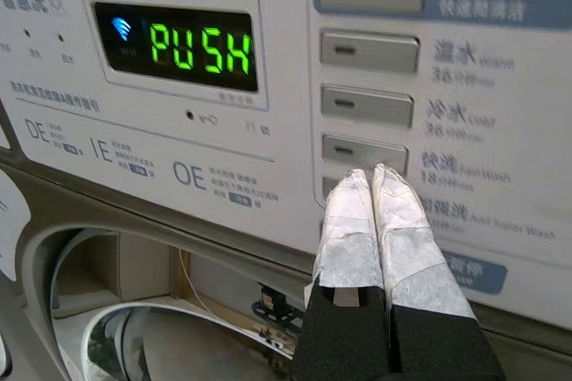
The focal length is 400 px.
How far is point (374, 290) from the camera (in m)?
0.088
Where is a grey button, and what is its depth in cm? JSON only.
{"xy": [364, 105], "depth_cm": 12.9}
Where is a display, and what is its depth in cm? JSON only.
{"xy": [189, 45], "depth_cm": 14.5}
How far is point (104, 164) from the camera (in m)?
0.203
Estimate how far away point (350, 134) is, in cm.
13.6
